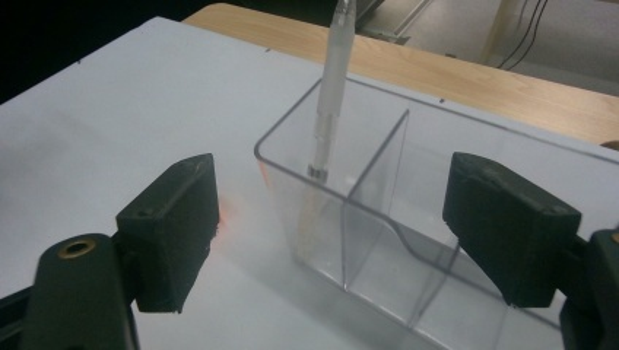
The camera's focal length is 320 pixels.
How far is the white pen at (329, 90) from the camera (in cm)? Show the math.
Actual size ~ 1.1 cm
Opposite edges: (320, 89), (343, 93)
Size in the image = sqrt((343 - 320)**2 + (93 - 89)**2) = 23 px
Depth = focal length * actual size / size in the image = 320 * 1.1 / 23 = 15.3 cm
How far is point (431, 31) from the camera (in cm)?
163.7
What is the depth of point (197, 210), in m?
0.083
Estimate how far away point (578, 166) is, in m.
0.117
